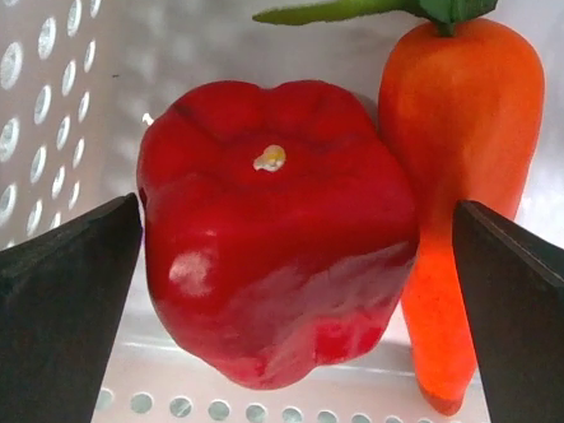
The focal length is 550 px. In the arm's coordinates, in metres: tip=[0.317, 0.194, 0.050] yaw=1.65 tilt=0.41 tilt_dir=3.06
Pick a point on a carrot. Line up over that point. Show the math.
Carrot: pixel (462, 158)
Spot straight below the gripper: (296, 210)
Offset right in the picture ~ 0.044 m
Offset up in the picture ~ 0.015 m
Picture right, in the arm's axes = (cos(yaw), sin(yaw)) = (cos(1.65), sin(1.65)) = (-0.079, 0.997)
Picture up, in the arm's axes = (-sin(yaw), cos(yaw)) = (-0.997, -0.079)
Move = offset right * picture right + offset up * picture up = 0.044 * (-0.079, 0.997) + 0.015 * (-0.997, -0.079) = (-0.018, 0.043) m
Goal = tip + move = (0.317, 0.194) + (-0.018, 0.043) = (0.299, 0.237) m
Distance to move = sqrt((-0.018)**2 + 0.043**2) = 0.047 m
Already lined up (within 0.02 m)? 0.047 >= 0.02, so no
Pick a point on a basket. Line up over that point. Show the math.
Basket: pixel (12, 29)
Spot straight below the gripper: (296, 210)
Offset right in the picture ~ -0.047 m
Offset up in the picture ~ 0.059 m
Picture right, in the arm's axes = (cos(yaw), sin(yaw)) = (cos(1.65), sin(1.65)) = (-0.079, 0.997)
Picture up, in the arm's axes = (-sin(yaw), cos(yaw)) = (-0.997, -0.079)
Move = offset right * picture right + offset up * picture up = -0.047 * (-0.079, 0.997) + 0.059 * (-0.997, -0.079) = (-0.055, -0.052) m
Goal = tip + move = (0.317, 0.194) + (-0.055, -0.052) = (0.262, 0.142) m
Distance to move = sqrt((-0.055)**2 + (-0.052)**2) = 0.076 m
Already lined up (within 0.02 m)? 0.076 >= 0.02, so no
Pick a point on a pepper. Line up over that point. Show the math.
Pepper: pixel (278, 222)
Spot straight below the gripper: (296, 210)
Offset right in the picture ~ -0.004 m
Offset up in the picture ~ 0.015 m (measured in the arm's xy plane; from this camera angle, the point appears below the landing spot)
Picture right, in the arm's axes = (cos(yaw), sin(yaw)) = (cos(1.65), sin(1.65)) = (-0.079, 0.997)
Picture up, in the arm's axes = (-sin(yaw), cos(yaw)) = (-0.997, -0.079)
Move = offset right * picture right + offset up * picture up = -0.004 * (-0.079, 0.997) + 0.015 * (-0.997, -0.079) = (-0.015, -0.005) m
Goal = tip + move = (0.317, 0.194) + (-0.015, -0.005) = (0.302, 0.189) m
Distance to move = sqrt((-0.015)**2 + (-0.005)**2) = 0.016 m
Already lined up (within 0.02 m)? 0.016 < 0.02, so yes
